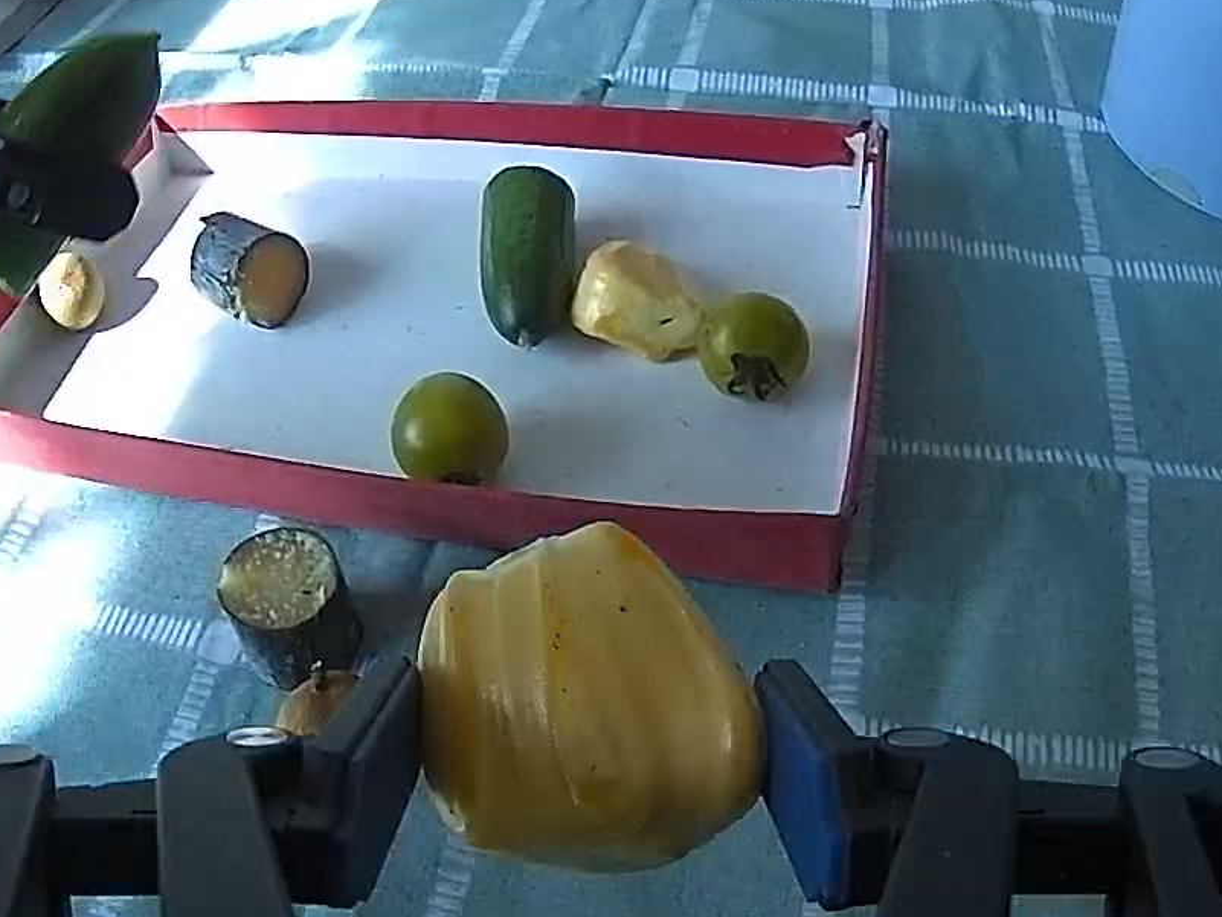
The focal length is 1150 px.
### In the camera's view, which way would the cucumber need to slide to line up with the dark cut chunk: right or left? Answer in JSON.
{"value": "left"}

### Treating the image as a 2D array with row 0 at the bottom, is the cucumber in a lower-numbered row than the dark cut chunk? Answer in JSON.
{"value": "no"}

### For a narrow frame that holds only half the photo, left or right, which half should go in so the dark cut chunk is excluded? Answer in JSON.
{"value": "right"}

